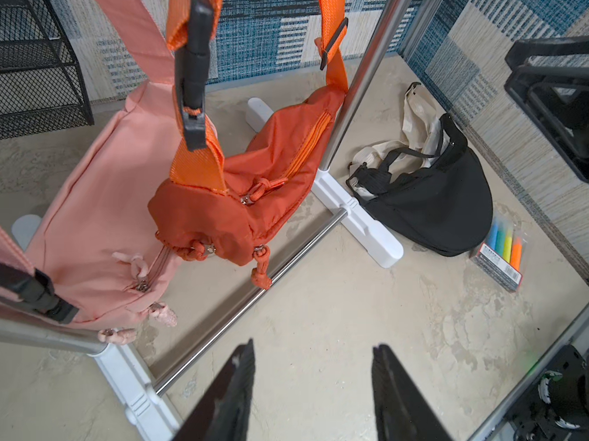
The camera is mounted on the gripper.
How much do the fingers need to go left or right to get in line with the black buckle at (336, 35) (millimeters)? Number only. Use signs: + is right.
19
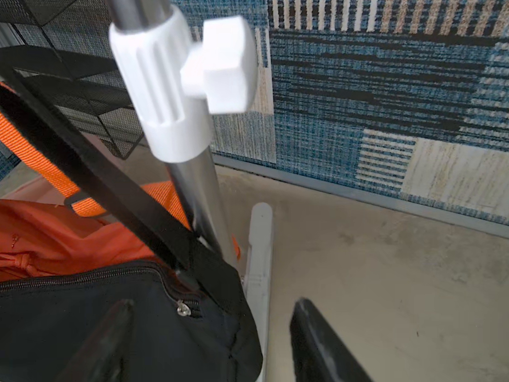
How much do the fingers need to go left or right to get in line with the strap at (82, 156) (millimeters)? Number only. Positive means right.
-55
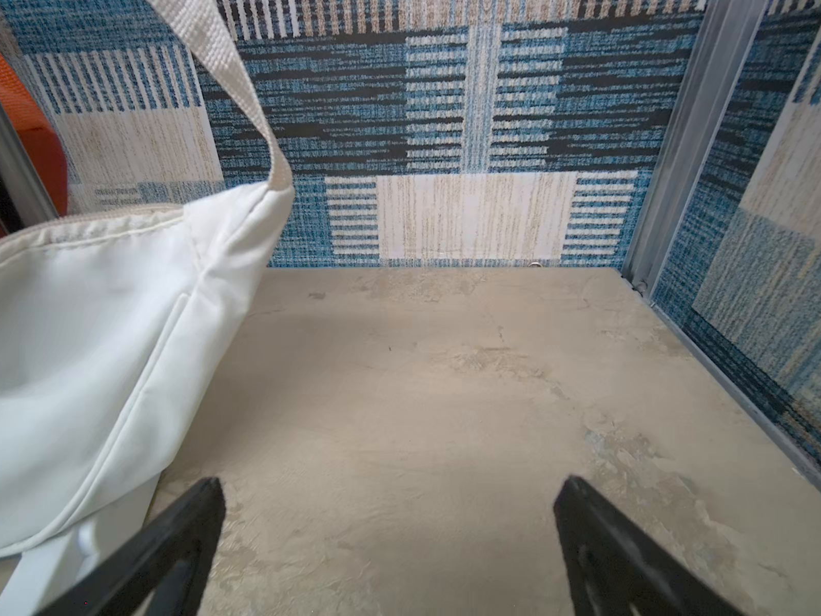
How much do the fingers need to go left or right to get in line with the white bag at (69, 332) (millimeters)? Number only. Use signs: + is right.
-137
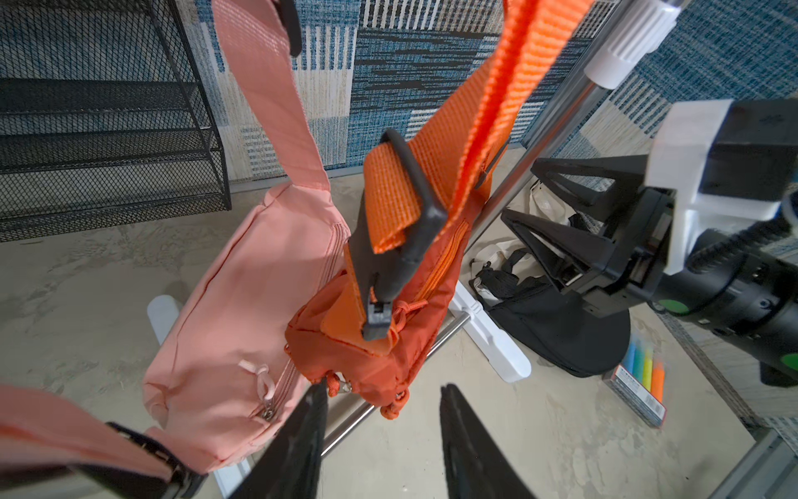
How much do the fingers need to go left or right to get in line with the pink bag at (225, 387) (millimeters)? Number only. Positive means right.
-138
